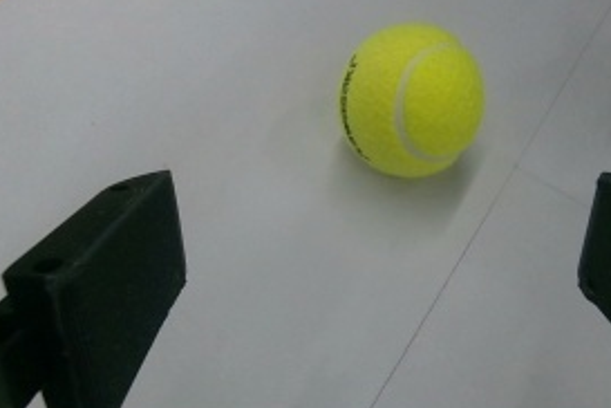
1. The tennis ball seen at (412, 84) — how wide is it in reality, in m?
0.061 m.
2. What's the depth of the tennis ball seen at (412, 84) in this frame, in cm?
19.1 cm.
